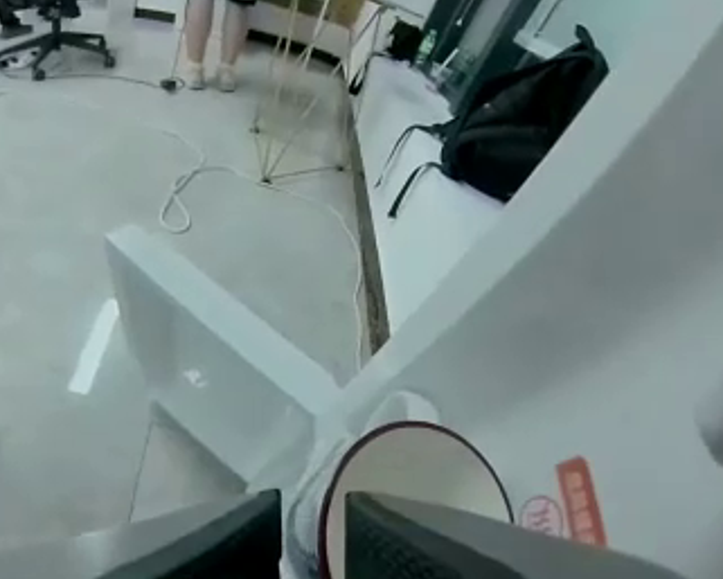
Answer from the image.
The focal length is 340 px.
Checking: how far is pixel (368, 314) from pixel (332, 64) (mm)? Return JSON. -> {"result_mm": 2954}
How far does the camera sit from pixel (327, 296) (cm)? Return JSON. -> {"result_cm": 101.9}
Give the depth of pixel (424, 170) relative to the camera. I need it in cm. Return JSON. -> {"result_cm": 97.5}
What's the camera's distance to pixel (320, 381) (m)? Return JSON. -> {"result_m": 0.321}
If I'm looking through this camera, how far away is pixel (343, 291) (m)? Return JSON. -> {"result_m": 1.062}
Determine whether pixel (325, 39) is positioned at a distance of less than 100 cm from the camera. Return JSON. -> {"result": false}
